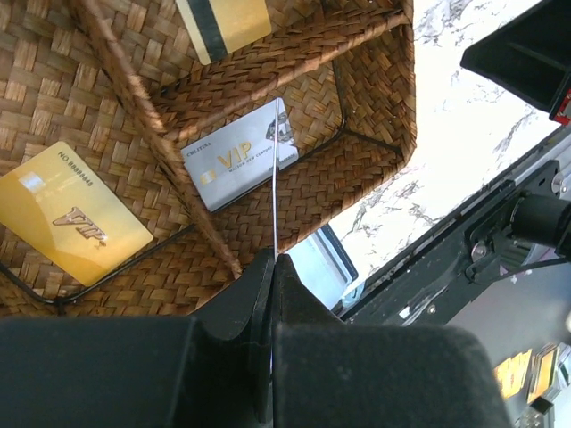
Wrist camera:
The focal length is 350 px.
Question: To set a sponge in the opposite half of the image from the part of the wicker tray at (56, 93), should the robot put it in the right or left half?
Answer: Right.

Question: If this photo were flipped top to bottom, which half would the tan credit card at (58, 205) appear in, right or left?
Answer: Left.

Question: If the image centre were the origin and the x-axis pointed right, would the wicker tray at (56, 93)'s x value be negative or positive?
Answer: Negative.

